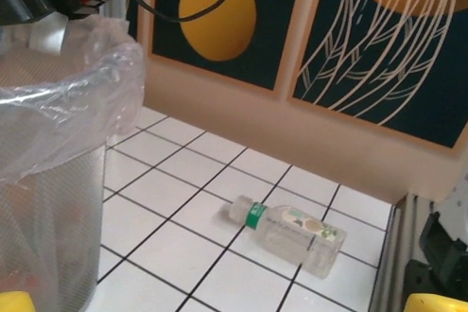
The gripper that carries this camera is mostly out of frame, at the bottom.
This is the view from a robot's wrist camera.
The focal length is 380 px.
tcp to the bin near column 8, row 159 along the approach axis, how far
Use centimetres.
13.3 centimetres.
Relative to the gripper, how far over to the left or right is the bin near column 8, row 159, in centimetres?
12.4 centimetres to the left.
